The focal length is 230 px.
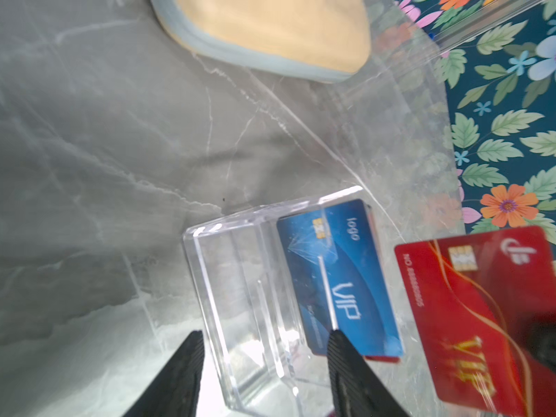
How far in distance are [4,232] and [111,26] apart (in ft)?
0.354

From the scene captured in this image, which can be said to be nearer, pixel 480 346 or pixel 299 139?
pixel 480 346

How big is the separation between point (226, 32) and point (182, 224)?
0.354 feet

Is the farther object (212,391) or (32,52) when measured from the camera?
(32,52)

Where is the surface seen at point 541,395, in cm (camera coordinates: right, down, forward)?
(11.0, 7.3, 10.0)

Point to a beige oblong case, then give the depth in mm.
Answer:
(273, 32), 150 mm

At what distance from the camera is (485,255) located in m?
0.101

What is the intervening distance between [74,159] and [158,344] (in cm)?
9.6

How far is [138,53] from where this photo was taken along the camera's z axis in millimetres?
129

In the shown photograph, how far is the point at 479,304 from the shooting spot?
0.105 metres

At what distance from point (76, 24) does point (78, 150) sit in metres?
0.060

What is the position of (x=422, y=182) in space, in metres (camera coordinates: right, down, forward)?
(0.240, -0.040, 0.397)

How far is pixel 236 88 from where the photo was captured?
0.169 metres

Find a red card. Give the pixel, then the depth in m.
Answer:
[482, 307], 0.105 m

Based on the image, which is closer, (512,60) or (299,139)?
(299,139)

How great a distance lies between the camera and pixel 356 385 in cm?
6.7

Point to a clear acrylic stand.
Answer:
(236, 288)

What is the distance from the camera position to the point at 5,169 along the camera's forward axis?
0.301 ft

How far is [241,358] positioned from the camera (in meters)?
0.150

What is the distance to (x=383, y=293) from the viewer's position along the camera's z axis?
128 millimetres
